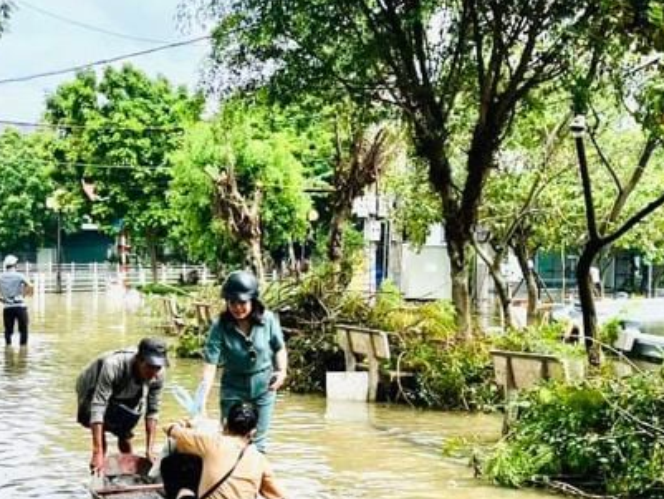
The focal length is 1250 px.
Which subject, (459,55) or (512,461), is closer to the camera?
(512,461)

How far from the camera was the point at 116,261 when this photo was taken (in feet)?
199

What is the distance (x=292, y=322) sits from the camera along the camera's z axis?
1981cm

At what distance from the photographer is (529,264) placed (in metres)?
23.6

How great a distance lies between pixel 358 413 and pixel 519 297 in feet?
79.9

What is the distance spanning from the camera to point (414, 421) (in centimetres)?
1592

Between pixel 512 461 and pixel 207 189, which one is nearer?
pixel 512 461

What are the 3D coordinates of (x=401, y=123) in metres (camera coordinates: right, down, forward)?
(1.22, -2.22, 22.59)

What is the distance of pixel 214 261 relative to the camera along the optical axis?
3125 cm

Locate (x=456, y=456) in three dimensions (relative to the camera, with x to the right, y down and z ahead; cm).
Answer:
(130, 218, 1316)

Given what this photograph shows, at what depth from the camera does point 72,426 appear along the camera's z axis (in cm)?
1456

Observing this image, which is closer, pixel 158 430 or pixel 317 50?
pixel 158 430

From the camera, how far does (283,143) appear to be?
3281 cm

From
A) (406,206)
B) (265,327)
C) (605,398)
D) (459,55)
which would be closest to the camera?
(265,327)

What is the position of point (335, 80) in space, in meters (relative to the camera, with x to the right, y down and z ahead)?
(0.03, -2.51, 18.98)

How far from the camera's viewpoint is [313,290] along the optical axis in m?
20.0

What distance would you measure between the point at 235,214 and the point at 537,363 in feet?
33.5

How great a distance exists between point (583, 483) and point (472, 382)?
5.74m

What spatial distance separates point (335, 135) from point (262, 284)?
666cm

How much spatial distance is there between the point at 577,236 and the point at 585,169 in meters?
9.18

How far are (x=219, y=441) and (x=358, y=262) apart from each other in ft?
47.6

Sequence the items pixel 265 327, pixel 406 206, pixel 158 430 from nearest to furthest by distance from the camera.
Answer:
1. pixel 265 327
2. pixel 158 430
3. pixel 406 206

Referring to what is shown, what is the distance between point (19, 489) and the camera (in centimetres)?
1094
